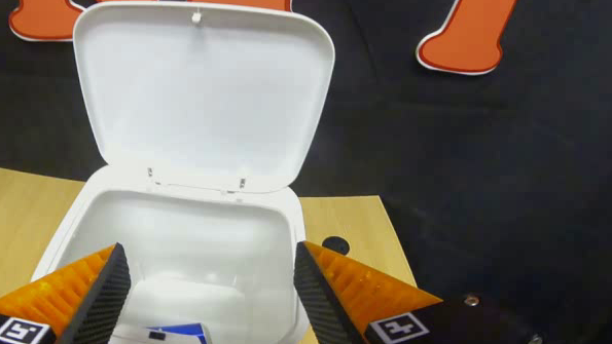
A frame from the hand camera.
1. Say the depth of point <85, 142>. Measure in cm.
about 43.3 centimetres
2. Which is nearer to the camera, would you say: point <405, 305> or point <407, 104>?
point <405, 305>
3. how far between the white desktop bin at <80, 222> and point <9, 99>
Measure in cm.
about 28.9 centimetres
4. Which has the lower depth value, the white desktop bin at <80, 222> or point <9, 99>?
the white desktop bin at <80, 222>
